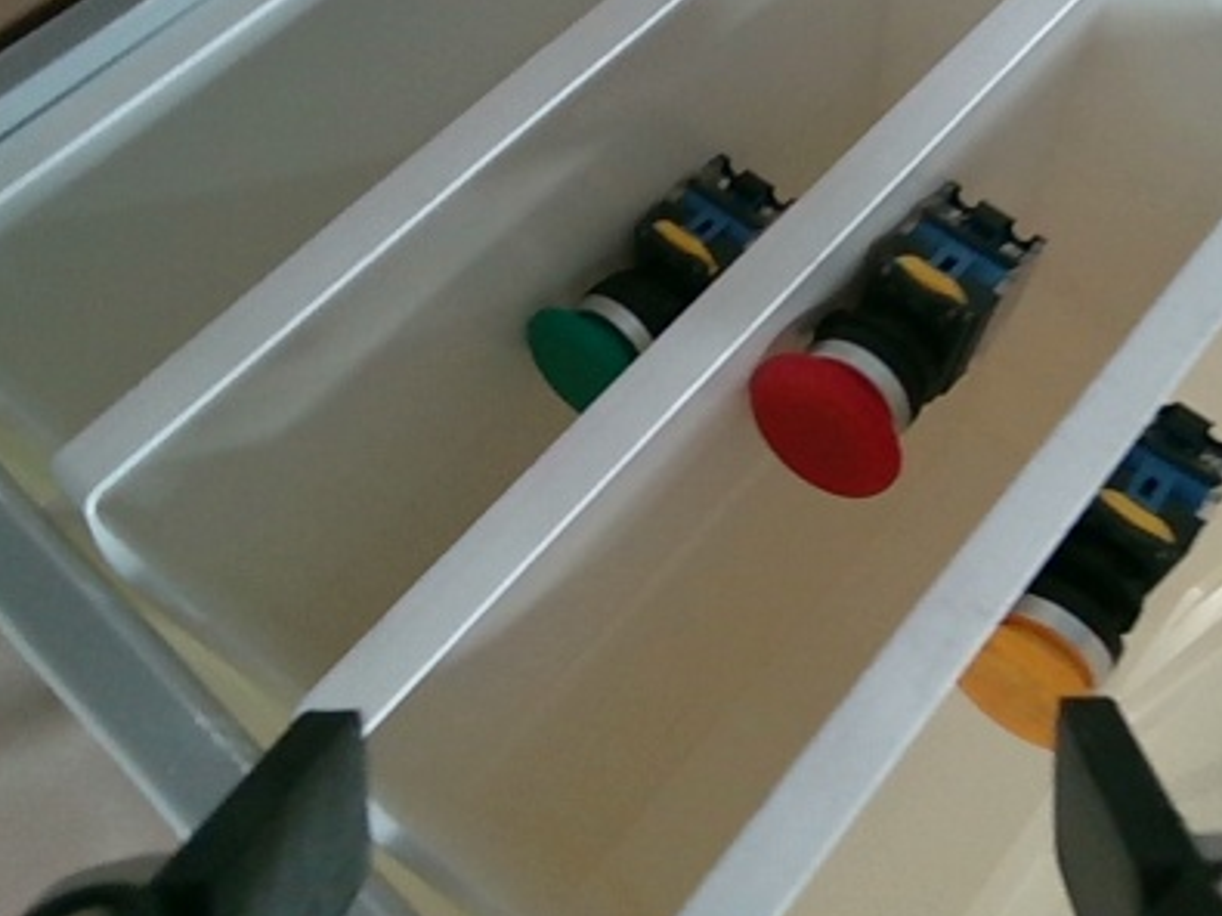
Going straight to the red button at (827, 416) from the green button at (607, 338), does the wrist move toward the image's right or left side?
[1] right [2] left
-> 1
Discarding the one that sits lower in the picture, which of the green button at (607, 338) or the orange-yellow button at (1059, 663) is kept?
[1] the green button [2] the orange-yellow button
-> 1
If I'm looking into the lens and want the green button at (607, 338) moved next to the red button at (827, 416), do I move it to my right or left?
[1] right [2] left
-> 2
If this photo were cut into a left photo and a right photo, which one, right or left, would the orange-yellow button at (1059, 663) mostly be missing from?
[1] right [2] left
-> 2
Cutting away the image from the top down, is the red button at (827, 416) gone before the orange-yellow button at (1059, 663)?
[1] yes [2] no
-> 1
